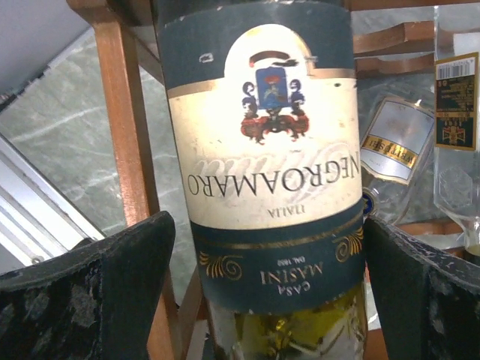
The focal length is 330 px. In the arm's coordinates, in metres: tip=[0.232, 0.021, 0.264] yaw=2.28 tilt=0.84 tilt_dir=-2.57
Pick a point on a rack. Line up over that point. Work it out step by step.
Rack: pixel (118, 18)
Where the gripper would land: (267, 220)
Error right in the image ≈ -0.066 m
Error up in the image ≈ 0.089 m
Image right, in the arm's axes = (cos(yaw), sin(yaw)) = (cos(2.28), sin(2.28)) = (-0.651, 0.759)
Image up, in the arm's axes = (-sin(yaw), cos(yaw)) = (-0.759, -0.651)
Move = error right · image right + error up · image up = -0.066 · (-0.651, 0.759) + 0.089 · (-0.759, -0.651) = (-0.025, -0.108) m
New position = tip + move = (0.232, 0.021) + (-0.025, -0.108) = (0.207, -0.087) m
Distance to move = √((-0.025)² + (-0.108)²) = 0.111 m
Lined up already (within 0.02 m)? 0.111 ≥ 0.02, so no
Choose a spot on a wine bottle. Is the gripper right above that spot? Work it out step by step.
Wine bottle: pixel (258, 58)
Where the gripper would land: (267, 220)
Error right in the image ≈ -0.009 m
Error up in the image ≈ 0.057 m
Image right, in the arm's axes = (cos(yaw), sin(yaw)) = (cos(2.28), sin(2.28)) = (-0.651, 0.759)
Image up, in the arm's axes = (-sin(yaw), cos(yaw)) = (-0.759, -0.651)
Move = error right · image right + error up · image up = -0.009 · (-0.651, 0.759) + 0.057 · (-0.759, -0.651) = (-0.037, -0.044) m
New position = tip + move = (0.232, 0.021) + (-0.037, -0.044) = (0.195, -0.023) m
Distance to move = √((-0.037)² + (-0.044)²) = 0.057 m
Lined up (within 0.02 m)? 0.057 ≥ 0.02, so no
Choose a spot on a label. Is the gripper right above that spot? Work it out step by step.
Label: pixel (457, 79)
Where the gripper would land: (267, 220)
Error right in the image ≈ 0.155 m
Error up in the image ≈ 0.093 m
Image right, in the arm's axes = (cos(yaw), sin(yaw)) = (cos(2.28), sin(2.28)) = (-0.651, 0.759)
Image up, in the arm's axes = (-sin(yaw), cos(yaw)) = (-0.759, -0.651)
Move = error right · image right + error up · image up = 0.155 · (-0.651, 0.759) + 0.093 · (-0.759, -0.651) = (-0.171, 0.057) m
New position = tip + move = (0.232, 0.021) + (-0.171, 0.057) = (0.061, 0.078) m
Distance to move = √((-0.171)² + 0.057²) = 0.180 m
Lined up (within 0.02 m)? 0.180 ≥ 0.02, so no
